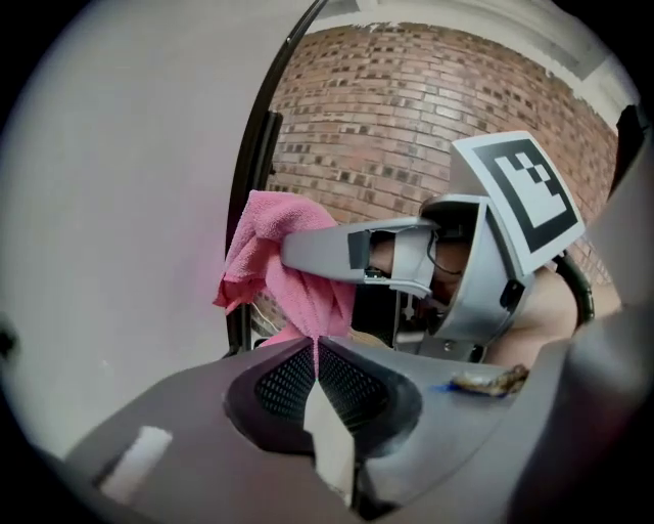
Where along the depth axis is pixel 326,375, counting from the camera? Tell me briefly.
By my estimate, pixel 326,375 is 98 mm from the camera.
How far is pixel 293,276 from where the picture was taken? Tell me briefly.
The distance from the camera to pixel 293,276 is 117 mm.
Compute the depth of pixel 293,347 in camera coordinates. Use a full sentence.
The estimated depth of pixel 293,347 from the camera is 88 mm.
